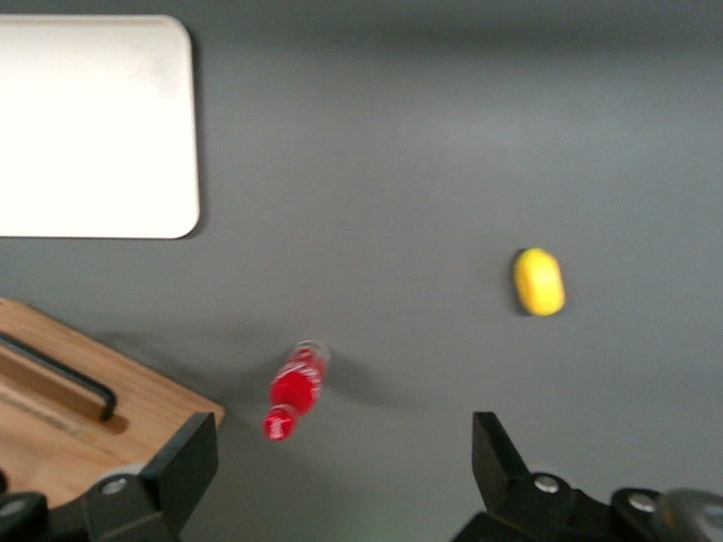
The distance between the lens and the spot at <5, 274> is 58 cm.
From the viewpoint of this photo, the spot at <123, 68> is 54 cm away.
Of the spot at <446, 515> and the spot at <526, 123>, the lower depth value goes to the spot at <526, 123>.
